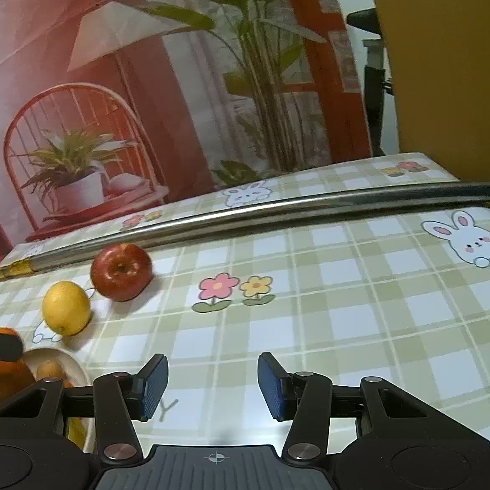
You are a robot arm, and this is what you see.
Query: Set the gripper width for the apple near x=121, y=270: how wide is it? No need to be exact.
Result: 7 centimetres
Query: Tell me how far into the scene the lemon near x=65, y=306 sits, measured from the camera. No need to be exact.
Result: 29 centimetres
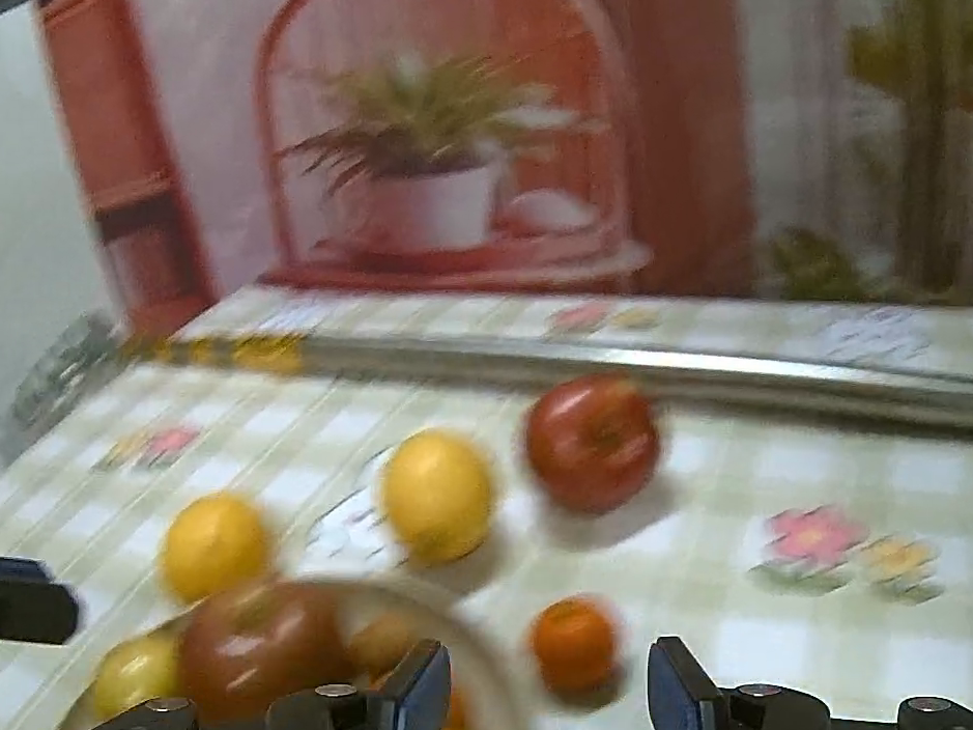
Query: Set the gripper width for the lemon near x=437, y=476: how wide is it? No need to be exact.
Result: 5 centimetres
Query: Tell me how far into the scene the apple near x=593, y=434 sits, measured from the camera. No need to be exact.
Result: 34 centimetres
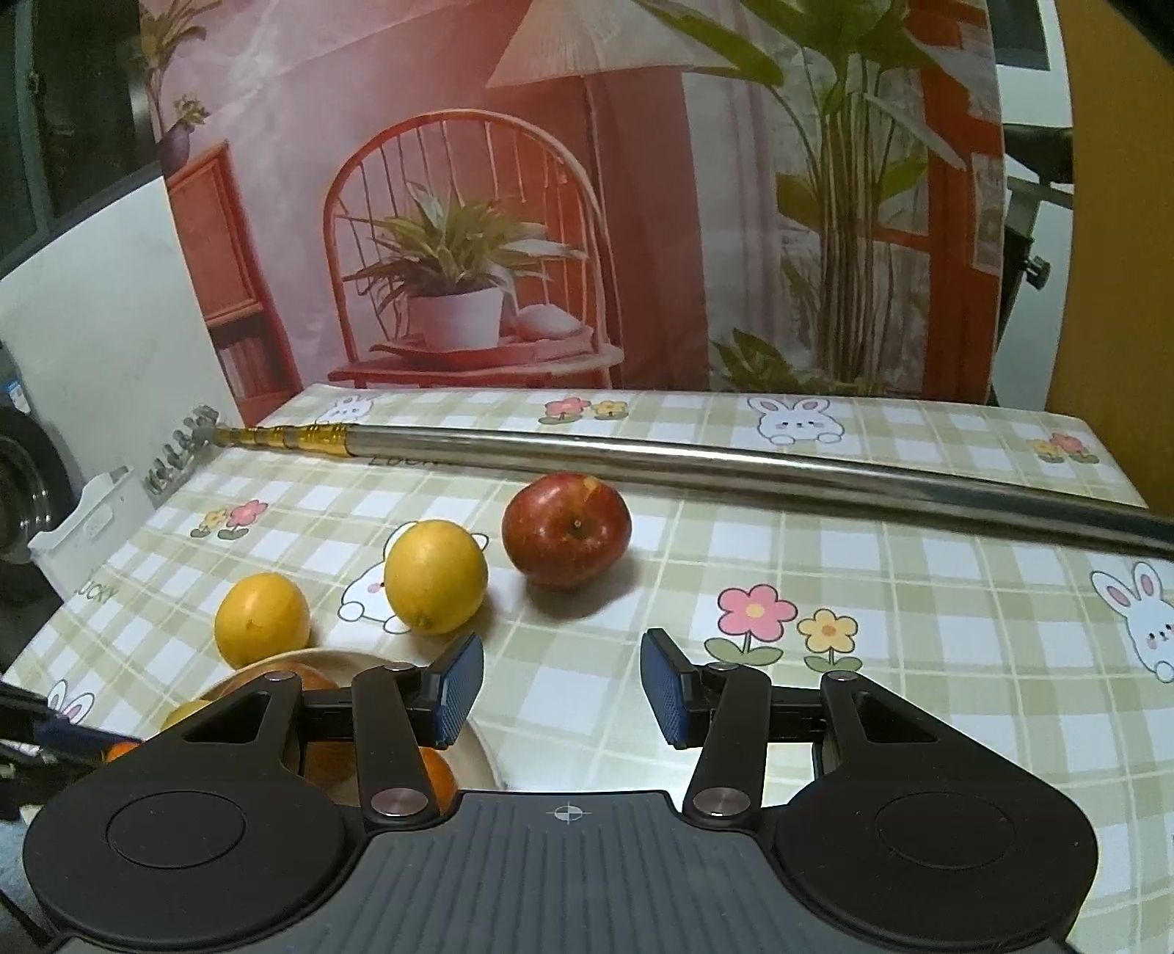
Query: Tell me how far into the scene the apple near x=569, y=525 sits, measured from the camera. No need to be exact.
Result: 28 centimetres
